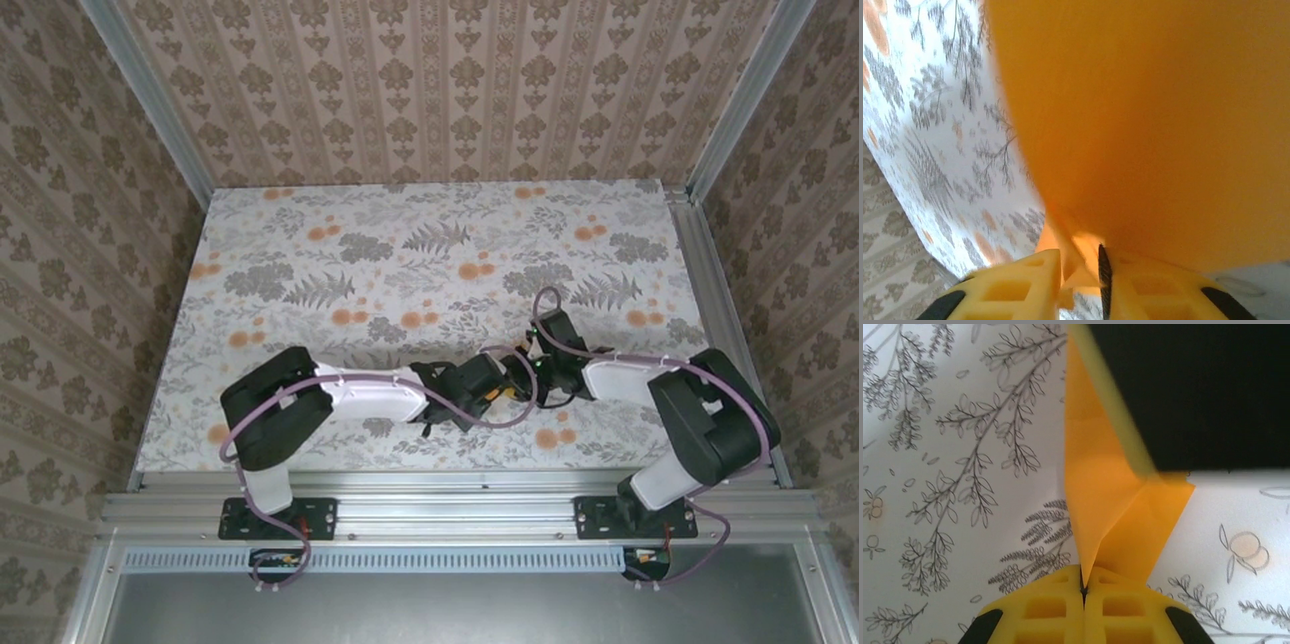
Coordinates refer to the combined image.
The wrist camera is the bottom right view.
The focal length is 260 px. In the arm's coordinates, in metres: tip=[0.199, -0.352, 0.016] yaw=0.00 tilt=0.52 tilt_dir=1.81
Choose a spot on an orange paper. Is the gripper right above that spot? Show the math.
Orange paper: pixel (1109, 511)
Spot straight below the gripper: (1084, 576)
Error right in the picture ~ 0.010 m
Error up in the picture ~ 0.025 m
Picture right, in the arm's axes = (cos(yaw), sin(yaw)) = (cos(0.00), sin(0.00)) = (1.000, 0.000)
Picture up, in the arm's axes = (-sin(yaw), cos(yaw)) = (0.000, 1.000)
Move = error right * picture right + error up * picture up = 0.010 * (1.000, 0.000) + 0.025 * (0.000, 1.000) = (0.010, 0.025) m
Target = tip + move = (0.199, -0.352) + (0.010, 0.025) = (0.209, -0.327) m
Distance to move = sqrt(0.010**2 + 0.025**2) = 0.027 m
Lined up (within 0.02 m)? 0.027 >= 0.02, so no
